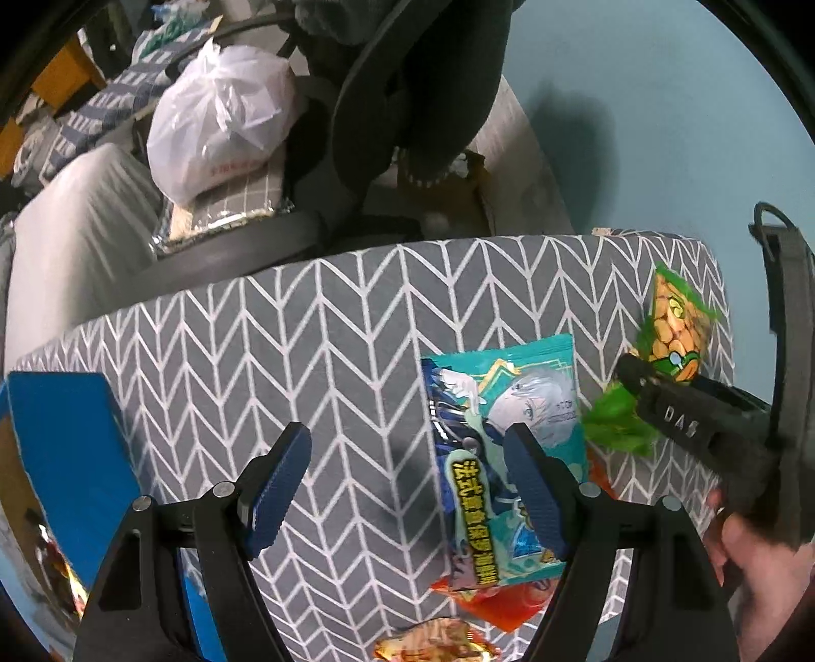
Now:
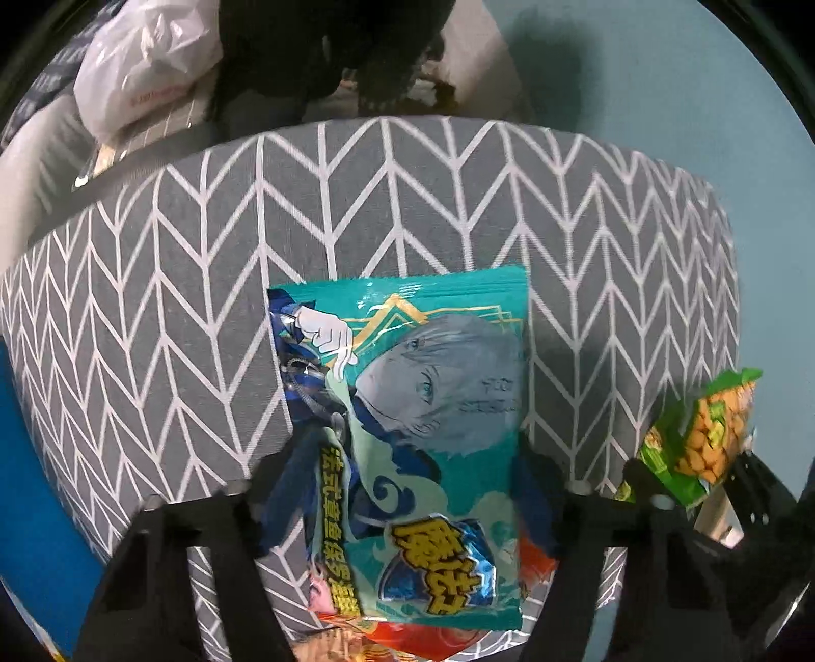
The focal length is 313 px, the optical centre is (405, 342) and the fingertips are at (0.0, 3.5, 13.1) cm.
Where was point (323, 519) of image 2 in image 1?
[463, 513]
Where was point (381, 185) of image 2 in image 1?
[486, 291]
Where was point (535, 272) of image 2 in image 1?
[577, 340]
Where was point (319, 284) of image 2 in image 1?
[453, 355]
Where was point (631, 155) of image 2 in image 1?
[638, 242]
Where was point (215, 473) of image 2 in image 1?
[366, 489]
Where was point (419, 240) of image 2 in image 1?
[511, 327]
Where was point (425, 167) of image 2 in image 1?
[511, 278]
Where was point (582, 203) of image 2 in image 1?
[605, 289]
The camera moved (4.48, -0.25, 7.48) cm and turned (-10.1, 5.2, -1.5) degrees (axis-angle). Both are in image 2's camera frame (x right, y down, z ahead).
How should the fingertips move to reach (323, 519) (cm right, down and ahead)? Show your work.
Same point in image 1: (463, 513)
Lens distortion: too large to triangulate
Depth by eye ~ 9.5 cm
Right of the camera ~ -2.9 cm
Down from the camera ~ 6.3 cm
Offset = (right, down, depth) - fingertips = (-2.9, 6.3, 9.5) - (0.0, 3.5, 13.1) = (-2.9, 2.8, -3.6) cm
Would the fingertips close on that exact spot? maybe
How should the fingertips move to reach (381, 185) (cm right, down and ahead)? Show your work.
Same point in image 1: (486, 291)
Lens distortion: too large to triangulate
Depth by eye ~ 11.3 cm
Right of the camera ~ -1.0 cm
Down from the camera ~ -6.2 cm
Offset = (right, down, depth) - fingertips = (-1.0, -6.2, 11.3) - (0.0, 3.5, 13.1) = (-1.0, -9.7, -1.8) cm
Would the fingertips close on that exact spot? no
